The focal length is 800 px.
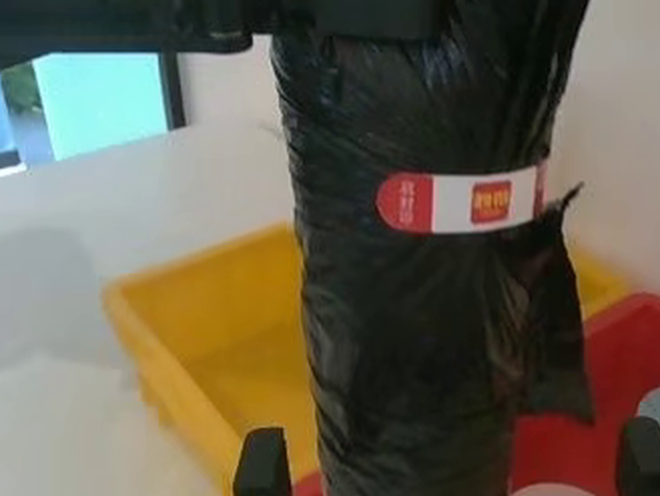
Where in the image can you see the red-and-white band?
[460,203]

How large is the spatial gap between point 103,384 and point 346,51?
0.40 metres

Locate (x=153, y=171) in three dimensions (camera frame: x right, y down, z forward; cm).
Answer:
(-14.9, -6.5, 69.9)

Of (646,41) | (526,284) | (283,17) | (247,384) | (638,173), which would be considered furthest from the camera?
(247,384)

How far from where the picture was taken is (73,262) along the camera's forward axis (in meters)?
0.59

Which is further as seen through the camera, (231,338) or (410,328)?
(231,338)

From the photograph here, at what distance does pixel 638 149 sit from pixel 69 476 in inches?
13.76

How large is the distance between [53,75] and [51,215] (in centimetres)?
90.7

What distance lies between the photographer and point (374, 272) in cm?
13.8

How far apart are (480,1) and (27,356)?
45.3 centimetres

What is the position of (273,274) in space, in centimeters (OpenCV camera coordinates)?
(-3.4, 1.6, 49.8)

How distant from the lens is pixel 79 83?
131.6cm

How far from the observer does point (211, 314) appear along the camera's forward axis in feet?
1.59

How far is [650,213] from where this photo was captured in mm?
428

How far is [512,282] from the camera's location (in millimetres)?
139

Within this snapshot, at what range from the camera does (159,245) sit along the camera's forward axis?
603 mm

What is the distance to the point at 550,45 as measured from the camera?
0.12m

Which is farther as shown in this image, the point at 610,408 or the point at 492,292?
the point at 610,408
